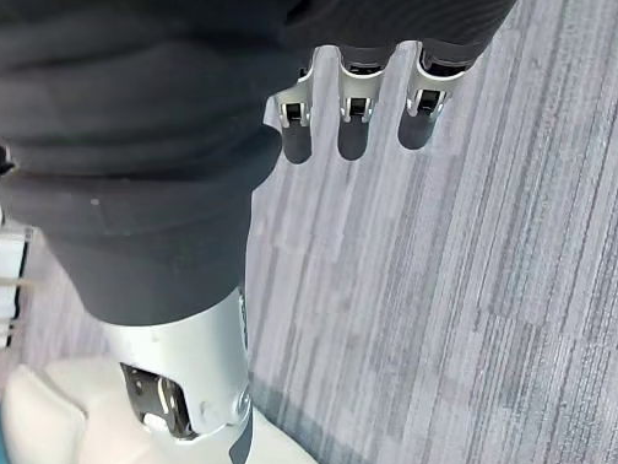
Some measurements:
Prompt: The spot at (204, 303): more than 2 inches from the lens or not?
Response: yes

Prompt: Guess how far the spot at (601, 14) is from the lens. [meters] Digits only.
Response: 0.543

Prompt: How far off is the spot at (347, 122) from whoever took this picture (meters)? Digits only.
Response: 0.174

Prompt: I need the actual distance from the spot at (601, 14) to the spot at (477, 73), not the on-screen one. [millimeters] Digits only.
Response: 179

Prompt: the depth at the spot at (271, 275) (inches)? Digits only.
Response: 39.4

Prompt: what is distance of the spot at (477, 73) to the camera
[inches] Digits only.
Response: 26.1

